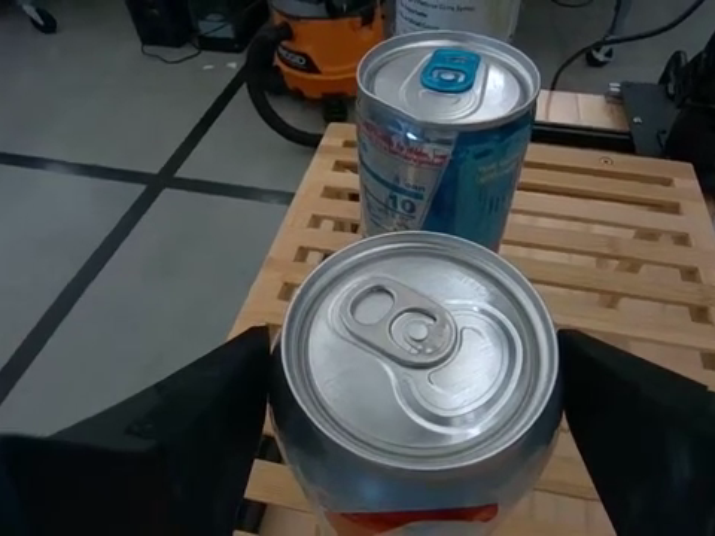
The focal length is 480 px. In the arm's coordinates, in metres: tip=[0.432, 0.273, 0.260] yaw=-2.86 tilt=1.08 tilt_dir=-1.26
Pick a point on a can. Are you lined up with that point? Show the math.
Can: pixel (416, 402)
Going straight down, the gripper lands at: (426, 356)
Error right in the picture ≈ -0.003 m
Error up in the picture ≈ -0.018 m
Picture right, in the arm's axes = (cos(yaw), sin(yaw)) = (cos(-2.86), sin(-2.86)) = (-0.961, -0.278)
Picture up, in the arm's axes = (-sin(yaw), cos(yaw)) = (0.278, -0.961)
Move = error right * picture right + error up * picture up = -0.003 * (-0.961, -0.278) + (-0.018) * (0.278, -0.961) = (-0.002, 0.018) m
New position = tip + move = (0.432, 0.273) + (-0.002, 0.018) = (0.430, 0.291) m
Distance to move = sqrt((-0.002)^2 + 0.018^2) = 0.018 m
Lined up (within 0.02 m)? 0.018 < 0.02, so yes
